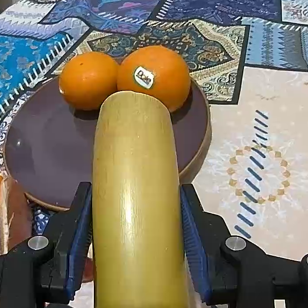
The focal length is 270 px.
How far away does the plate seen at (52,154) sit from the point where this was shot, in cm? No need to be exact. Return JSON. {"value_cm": 24}
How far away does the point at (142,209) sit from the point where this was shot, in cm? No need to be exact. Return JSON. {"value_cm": 10}
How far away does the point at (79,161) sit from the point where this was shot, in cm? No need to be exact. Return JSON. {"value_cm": 23}
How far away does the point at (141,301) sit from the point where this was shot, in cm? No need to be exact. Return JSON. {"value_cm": 8}
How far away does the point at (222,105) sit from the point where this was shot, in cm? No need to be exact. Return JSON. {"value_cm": 27}
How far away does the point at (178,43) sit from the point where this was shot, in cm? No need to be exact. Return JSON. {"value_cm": 35}
